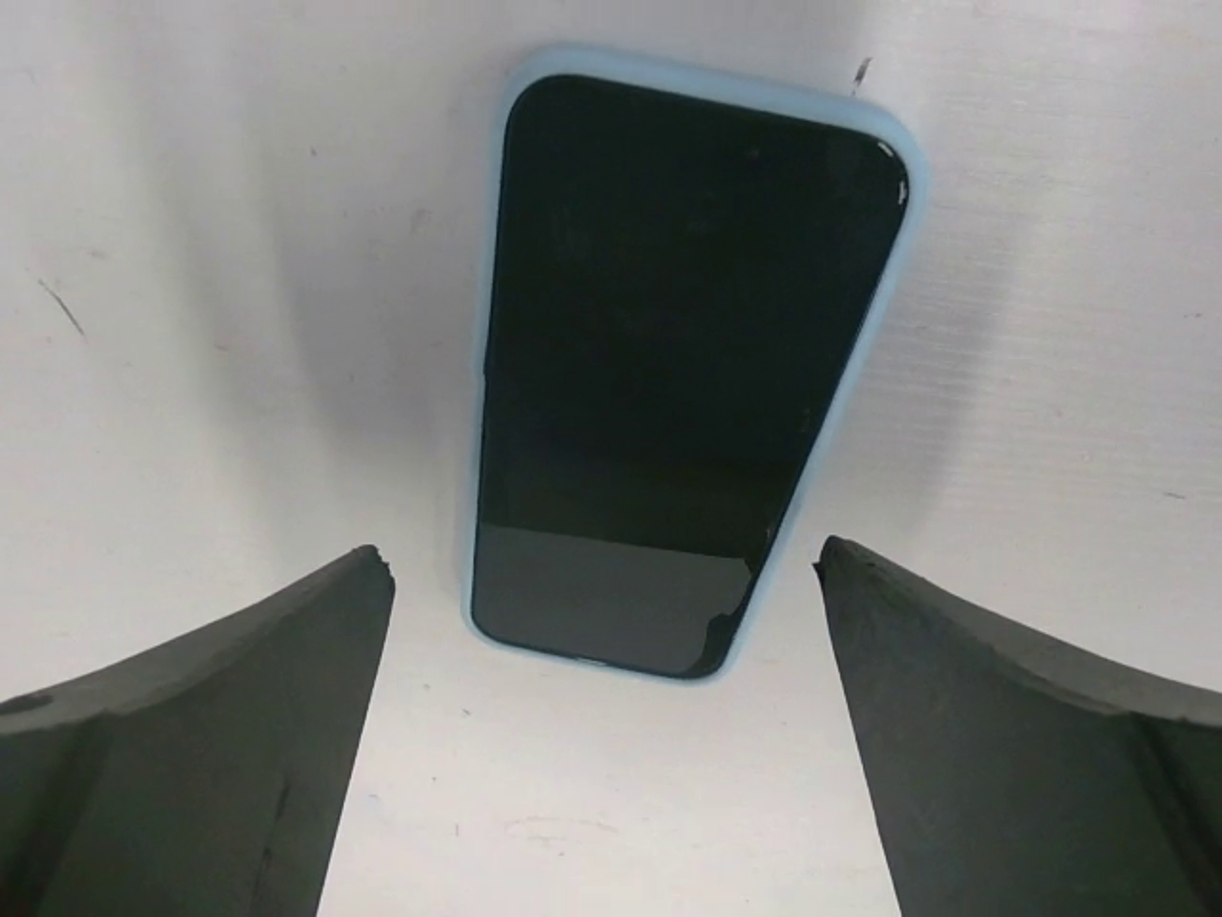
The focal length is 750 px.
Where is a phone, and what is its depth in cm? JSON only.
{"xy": [701, 230], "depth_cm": 13.0}
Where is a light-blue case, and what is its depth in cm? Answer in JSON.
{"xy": [569, 58], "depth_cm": 12.3}
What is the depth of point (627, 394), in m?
0.152
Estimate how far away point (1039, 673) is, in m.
0.080
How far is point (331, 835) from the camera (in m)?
0.115
